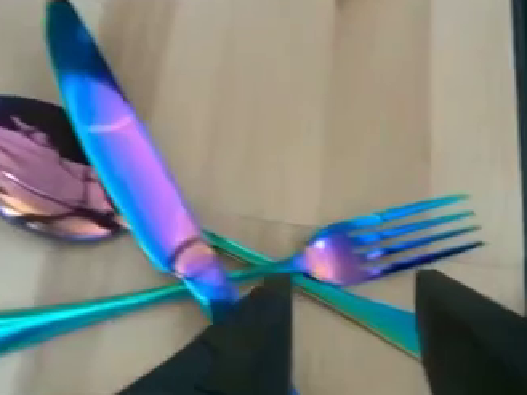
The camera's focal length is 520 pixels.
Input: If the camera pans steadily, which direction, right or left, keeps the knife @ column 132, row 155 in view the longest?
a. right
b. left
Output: b
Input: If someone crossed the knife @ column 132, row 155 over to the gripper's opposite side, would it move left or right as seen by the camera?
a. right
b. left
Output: a
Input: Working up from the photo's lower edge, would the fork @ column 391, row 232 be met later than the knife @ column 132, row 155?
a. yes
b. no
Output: b
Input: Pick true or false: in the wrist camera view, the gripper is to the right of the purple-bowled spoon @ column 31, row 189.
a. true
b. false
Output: a
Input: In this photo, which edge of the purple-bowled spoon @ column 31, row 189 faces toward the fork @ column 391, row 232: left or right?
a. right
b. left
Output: a
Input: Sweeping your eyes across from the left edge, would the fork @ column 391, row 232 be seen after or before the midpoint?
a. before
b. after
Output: b
